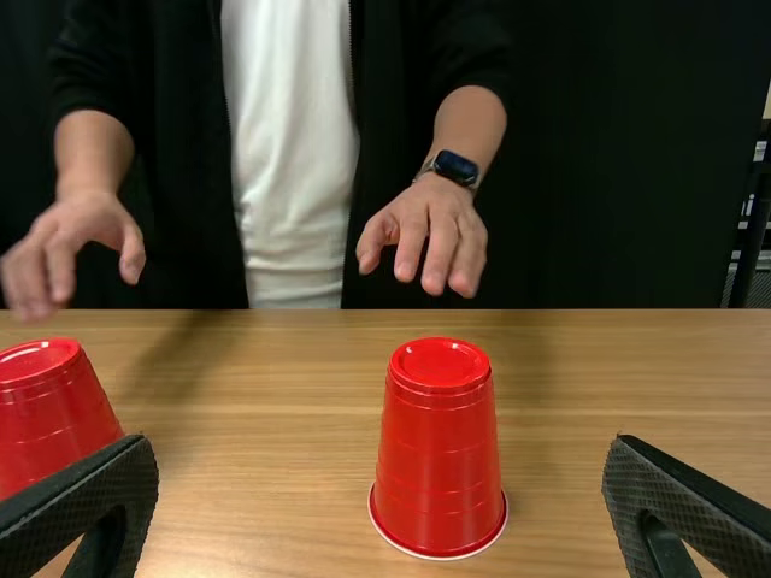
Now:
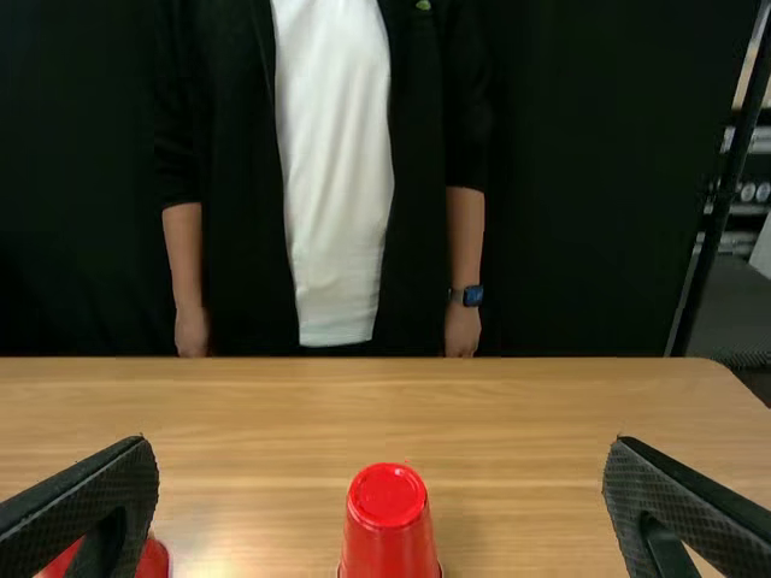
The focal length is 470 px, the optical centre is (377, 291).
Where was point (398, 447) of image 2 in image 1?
hidden
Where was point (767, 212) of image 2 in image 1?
out of view
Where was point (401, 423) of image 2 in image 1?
hidden
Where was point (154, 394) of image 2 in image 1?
[151, 337]
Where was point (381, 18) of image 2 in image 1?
out of view
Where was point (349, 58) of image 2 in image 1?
out of view
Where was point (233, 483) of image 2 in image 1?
[228, 410]
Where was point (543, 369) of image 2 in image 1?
[584, 317]
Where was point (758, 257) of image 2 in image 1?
out of view
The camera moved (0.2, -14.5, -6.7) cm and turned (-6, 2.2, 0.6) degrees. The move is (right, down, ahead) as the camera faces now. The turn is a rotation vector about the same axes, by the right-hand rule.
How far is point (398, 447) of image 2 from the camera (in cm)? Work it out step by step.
In image 1: hidden, so can't triangulate
Estimated depth: about 55.5 cm
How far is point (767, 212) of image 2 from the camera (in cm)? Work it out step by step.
In image 1: out of view, so can't triangulate
Estimated depth: about 205.2 cm
